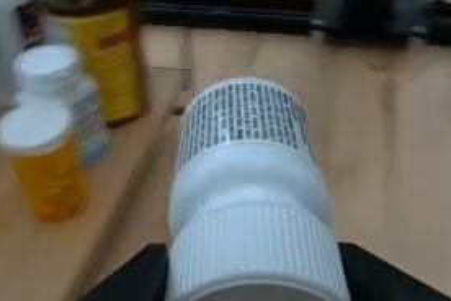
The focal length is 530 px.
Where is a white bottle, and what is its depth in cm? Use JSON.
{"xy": [49, 77], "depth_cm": 33.2}
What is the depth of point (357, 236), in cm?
38.6
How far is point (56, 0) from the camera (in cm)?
36.3
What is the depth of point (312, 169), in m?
0.108
